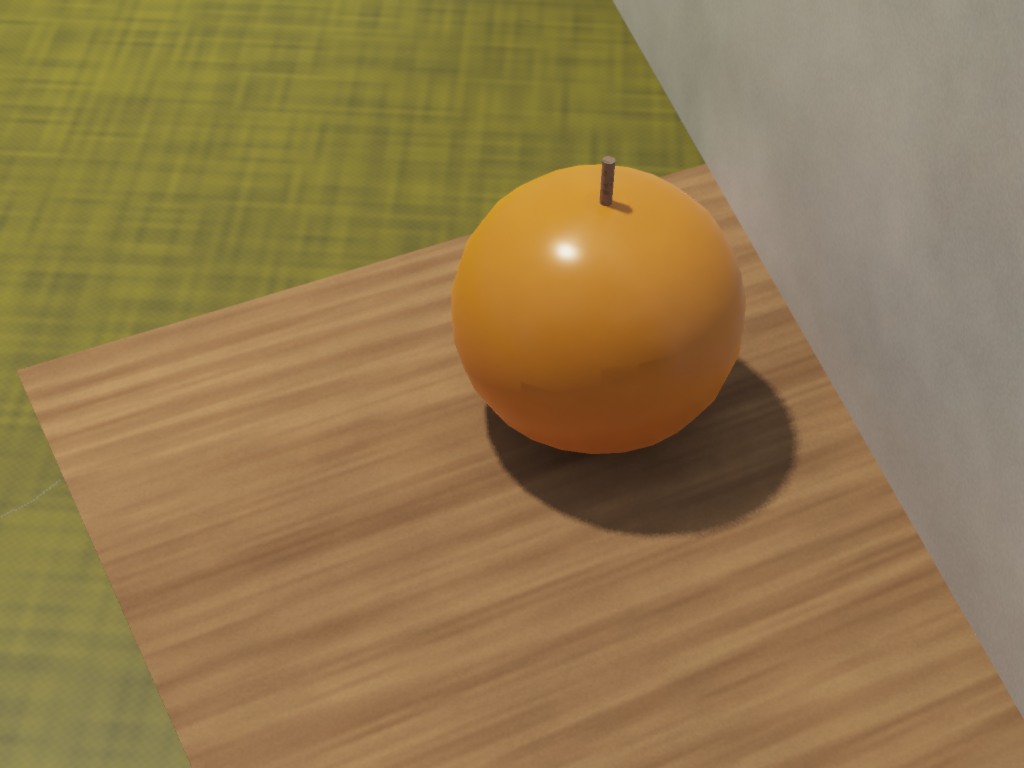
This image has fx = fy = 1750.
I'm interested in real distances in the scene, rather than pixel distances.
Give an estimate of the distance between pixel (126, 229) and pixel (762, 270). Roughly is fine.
15 cm
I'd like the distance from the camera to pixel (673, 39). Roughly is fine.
45 cm
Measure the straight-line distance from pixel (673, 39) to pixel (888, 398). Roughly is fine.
14 cm
